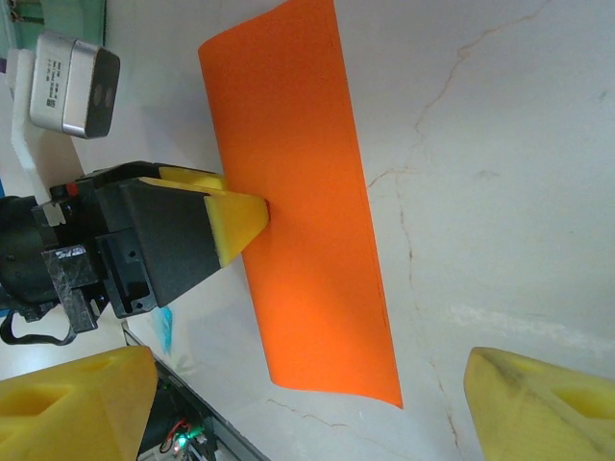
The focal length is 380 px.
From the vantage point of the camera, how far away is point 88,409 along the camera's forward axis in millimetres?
68

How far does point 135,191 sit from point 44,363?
68.8cm

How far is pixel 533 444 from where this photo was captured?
0.222 ft

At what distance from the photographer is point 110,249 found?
0.171m

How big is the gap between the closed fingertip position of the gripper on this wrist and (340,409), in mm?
146

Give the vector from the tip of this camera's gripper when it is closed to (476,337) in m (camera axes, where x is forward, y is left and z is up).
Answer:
(0.046, -0.062, -0.006)

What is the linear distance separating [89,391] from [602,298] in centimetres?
13.0

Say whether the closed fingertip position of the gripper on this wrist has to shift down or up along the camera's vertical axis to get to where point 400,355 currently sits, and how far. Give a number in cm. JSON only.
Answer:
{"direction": "down", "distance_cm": 2.4}

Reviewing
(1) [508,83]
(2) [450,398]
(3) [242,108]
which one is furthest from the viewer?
(3) [242,108]

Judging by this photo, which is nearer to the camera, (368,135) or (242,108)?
(368,135)

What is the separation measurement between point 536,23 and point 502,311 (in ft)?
0.294

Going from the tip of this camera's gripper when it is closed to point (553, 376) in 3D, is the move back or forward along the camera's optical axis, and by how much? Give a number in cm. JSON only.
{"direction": "back", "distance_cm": 2.0}

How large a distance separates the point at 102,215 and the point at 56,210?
0.021 metres

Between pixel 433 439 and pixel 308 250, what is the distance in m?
0.107

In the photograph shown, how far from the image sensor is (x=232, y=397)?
0.357m

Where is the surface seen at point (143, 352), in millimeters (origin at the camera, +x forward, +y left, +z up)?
(89, 39, -29)

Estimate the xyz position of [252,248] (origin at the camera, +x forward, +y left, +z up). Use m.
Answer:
(0.254, 0.036, -0.012)

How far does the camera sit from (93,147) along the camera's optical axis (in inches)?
23.32

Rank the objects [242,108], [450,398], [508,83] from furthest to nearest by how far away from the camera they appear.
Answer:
[242,108]
[450,398]
[508,83]

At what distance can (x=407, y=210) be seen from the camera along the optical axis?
0.497 feet

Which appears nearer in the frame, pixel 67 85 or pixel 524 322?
pixel 524 322

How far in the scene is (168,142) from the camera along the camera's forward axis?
1.108 feet

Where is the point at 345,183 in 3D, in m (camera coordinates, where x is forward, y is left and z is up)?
(0.175, -0.018, 0.022)

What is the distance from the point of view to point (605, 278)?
0.341ft

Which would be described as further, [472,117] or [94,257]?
[94,257]

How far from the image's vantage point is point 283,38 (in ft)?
0.609

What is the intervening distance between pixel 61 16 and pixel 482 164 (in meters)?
0.435
